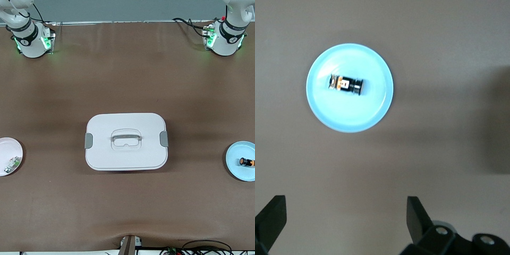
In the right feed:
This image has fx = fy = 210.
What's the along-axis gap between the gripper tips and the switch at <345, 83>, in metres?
0.264
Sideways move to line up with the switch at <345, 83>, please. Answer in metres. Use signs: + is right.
-0.018
